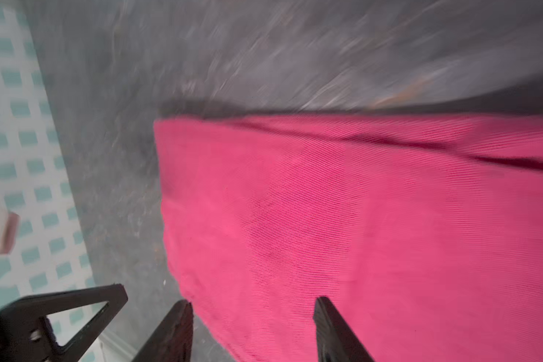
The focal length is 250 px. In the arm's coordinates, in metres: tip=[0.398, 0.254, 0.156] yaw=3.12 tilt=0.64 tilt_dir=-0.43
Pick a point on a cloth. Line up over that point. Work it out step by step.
Cloth: pixel (382, 234)
Spot straight below the gripper: (342, 222)
Gap right in the image: about 0.028 m
Gap up in the image: about -0.003 m
Image right, in the arm's axes = (cos(yaw), sin(yaw)) = (cos(3.12), sin(3.12)) = (-1.000, 0.022)
Image up, in the arm's axes = (-sin(yaw), cos(yaw)) = (-0.022, -1.000)
Move = gap right * image right + gap up * image up = 0.028 * (-1.000, 0.022) + (-0.003) * (-0.022, -1.000) = (-0.028, 0.004) m
Target = tip + move = (0.398, 0.254) + (-0.028, 0.004) = (0.370, 0.258) m
Distance to move = sqrt((-0.028)^2 + 0.004^2) = 0.028 m
Lined up already (within 0.02 m)? 0.028 >= 0.02, so no
